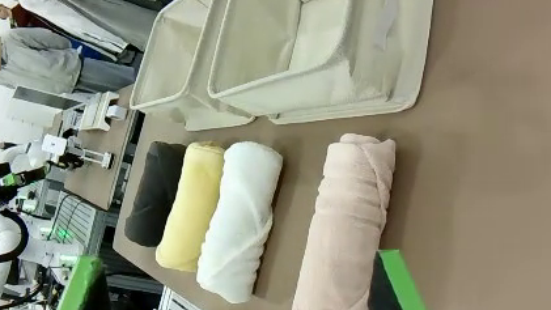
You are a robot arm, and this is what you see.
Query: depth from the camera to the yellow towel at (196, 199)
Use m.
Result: ~0.752 meters
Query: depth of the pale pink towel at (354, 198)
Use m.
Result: ~0.459 meters
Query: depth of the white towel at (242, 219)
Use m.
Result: ~0.615 meters
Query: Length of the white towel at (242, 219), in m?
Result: ~0.207 meters
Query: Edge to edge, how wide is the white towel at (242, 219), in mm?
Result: ~78 millimeters
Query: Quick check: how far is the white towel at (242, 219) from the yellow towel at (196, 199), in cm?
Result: ~15.6 centimeters
